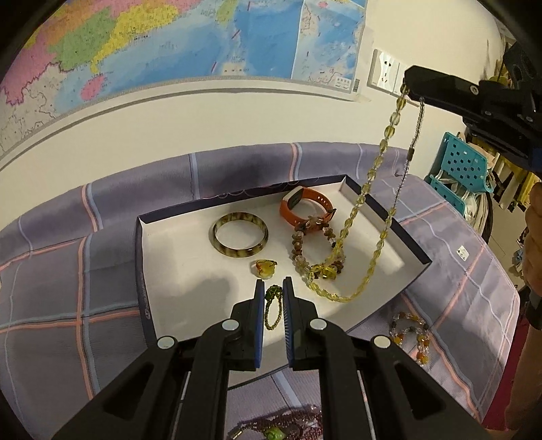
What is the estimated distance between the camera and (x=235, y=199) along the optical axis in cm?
24.5

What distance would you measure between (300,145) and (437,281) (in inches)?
12.25

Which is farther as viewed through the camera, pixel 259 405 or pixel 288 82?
pixel 288 82

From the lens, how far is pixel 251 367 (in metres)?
0.066

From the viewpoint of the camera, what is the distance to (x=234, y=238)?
0.745 feet

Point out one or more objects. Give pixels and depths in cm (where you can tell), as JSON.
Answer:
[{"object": "small green bracelet", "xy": [272, 306]}, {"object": "white tray", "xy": [145, 271], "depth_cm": 17.5}, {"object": "yellow bead necklace", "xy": [355, 210]}]

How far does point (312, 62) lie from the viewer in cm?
23.8

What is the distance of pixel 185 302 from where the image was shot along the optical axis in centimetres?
17.0

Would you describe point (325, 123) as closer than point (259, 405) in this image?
No

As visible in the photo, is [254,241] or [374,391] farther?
[254,241]

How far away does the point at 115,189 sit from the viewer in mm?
225

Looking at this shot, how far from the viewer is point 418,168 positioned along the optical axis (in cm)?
62.0

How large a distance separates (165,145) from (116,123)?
83 millimetres

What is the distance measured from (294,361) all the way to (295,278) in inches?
5.39

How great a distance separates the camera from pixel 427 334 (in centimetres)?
16.5

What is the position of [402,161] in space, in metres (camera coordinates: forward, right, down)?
(0.488, 0.379, -0.210)

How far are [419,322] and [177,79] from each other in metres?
0.412

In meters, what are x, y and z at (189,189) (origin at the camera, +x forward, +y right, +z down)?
(0.284, -0.121, -0.065)
